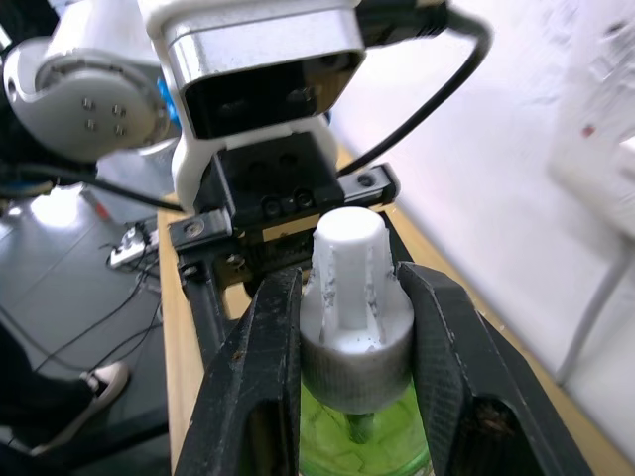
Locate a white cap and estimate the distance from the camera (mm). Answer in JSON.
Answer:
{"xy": [353, 288], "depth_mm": 75}

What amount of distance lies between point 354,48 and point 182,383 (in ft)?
1.11

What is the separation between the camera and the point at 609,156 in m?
0.18

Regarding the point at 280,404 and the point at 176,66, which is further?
the point at 176,66

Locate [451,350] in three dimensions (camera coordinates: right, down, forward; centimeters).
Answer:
(2.2, 1.9, 6.4)

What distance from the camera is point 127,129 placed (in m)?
0.19

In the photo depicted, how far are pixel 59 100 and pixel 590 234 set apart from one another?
1.000 feet

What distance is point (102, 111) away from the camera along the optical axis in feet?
0.60

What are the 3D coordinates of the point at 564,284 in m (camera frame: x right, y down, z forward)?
(0.177, 0.034, 0.275)

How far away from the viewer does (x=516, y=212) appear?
303mm

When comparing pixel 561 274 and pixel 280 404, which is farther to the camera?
pixel 561 274

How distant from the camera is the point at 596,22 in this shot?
0.570 feet

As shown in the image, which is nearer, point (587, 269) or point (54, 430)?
point (587, 269)

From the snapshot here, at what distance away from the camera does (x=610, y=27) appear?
0.17 metres

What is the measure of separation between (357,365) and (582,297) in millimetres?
254

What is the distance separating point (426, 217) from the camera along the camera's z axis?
0.47m

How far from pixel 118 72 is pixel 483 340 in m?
0.19

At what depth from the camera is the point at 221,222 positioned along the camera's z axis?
12.9cm
